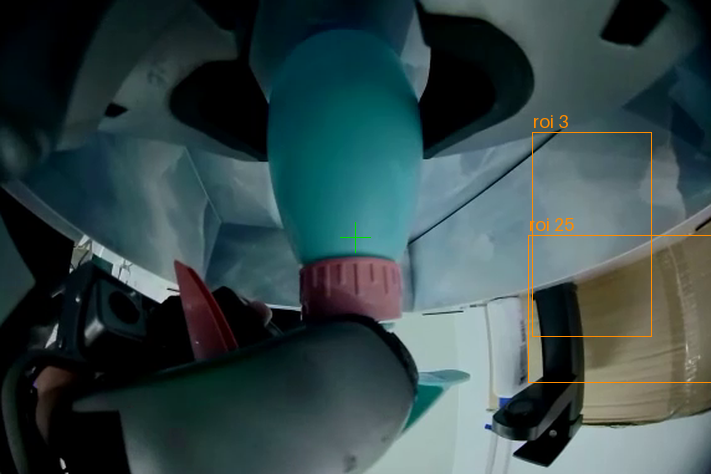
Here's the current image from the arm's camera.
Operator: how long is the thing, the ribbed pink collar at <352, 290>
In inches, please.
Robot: 1.0in
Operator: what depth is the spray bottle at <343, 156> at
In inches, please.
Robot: 1.7in
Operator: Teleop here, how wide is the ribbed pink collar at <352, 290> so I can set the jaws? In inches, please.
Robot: 0.5in
